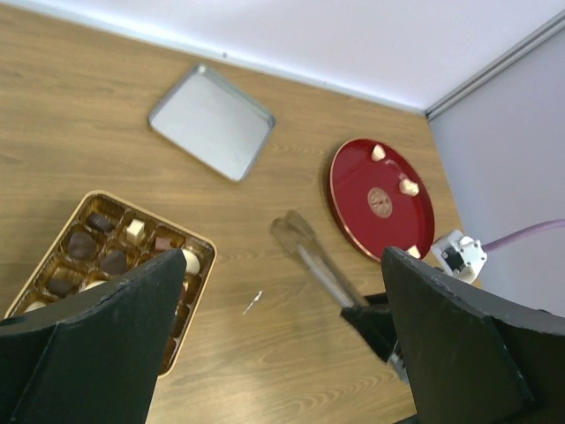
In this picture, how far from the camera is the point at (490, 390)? about 7.2 cm
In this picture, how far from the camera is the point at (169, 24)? about 62.0 cm
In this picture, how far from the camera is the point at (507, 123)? about 86.1 cm
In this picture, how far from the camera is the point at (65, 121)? about 49.0 cm
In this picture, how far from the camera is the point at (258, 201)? about 60.5 cm
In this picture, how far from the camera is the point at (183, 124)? about 58.4 cm
